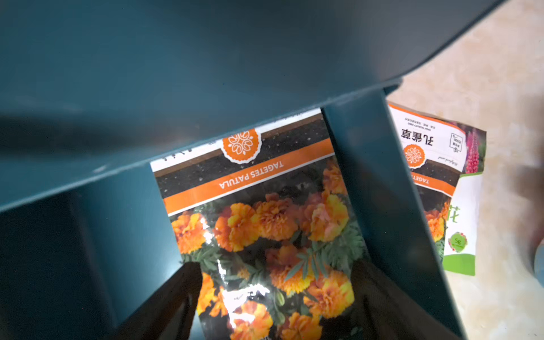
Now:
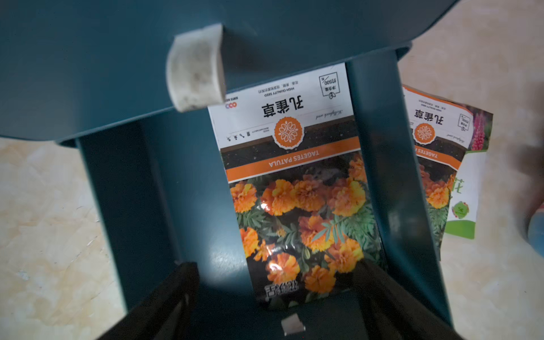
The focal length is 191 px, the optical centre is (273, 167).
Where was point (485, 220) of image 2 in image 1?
[485, 252]
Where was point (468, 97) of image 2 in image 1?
[458, 113]
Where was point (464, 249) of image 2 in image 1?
[463, 287]
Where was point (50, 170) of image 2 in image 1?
out of view
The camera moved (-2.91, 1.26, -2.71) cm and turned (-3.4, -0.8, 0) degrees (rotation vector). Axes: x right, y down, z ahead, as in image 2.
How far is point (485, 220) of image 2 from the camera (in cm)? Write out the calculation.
In image 1: (485, 252)
Lens distortion: small, but non-square pixels can throw off triangulation
Depth ≈ 23.3 cm
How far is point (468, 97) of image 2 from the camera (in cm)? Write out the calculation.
In image 1: (458, 113)
Lens distortion: small
Corrected for the turn = (458, 113) rotated by (3.4, 0.8, 0) degrees = (467, 100)
Disparity in y = 100 - 97 = 3 px, too small to triangulate
Depth ≈ 24.3 cm
